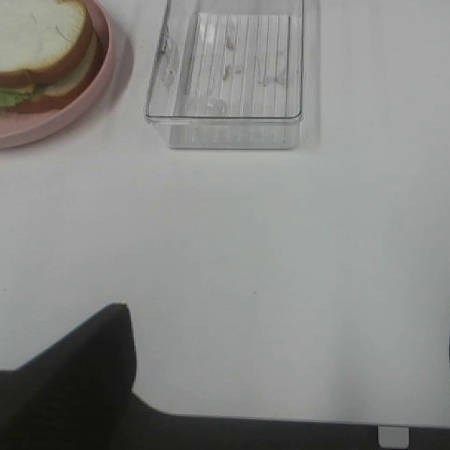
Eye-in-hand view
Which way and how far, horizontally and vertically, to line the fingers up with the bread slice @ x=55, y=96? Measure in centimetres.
Move 19.7 cm to the left and 1.5 cm up to align with the bread slice @ x=55, y=96.
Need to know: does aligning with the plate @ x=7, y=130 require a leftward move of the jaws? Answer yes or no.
Yes.
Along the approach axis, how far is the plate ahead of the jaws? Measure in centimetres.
Still 32.8 cm.
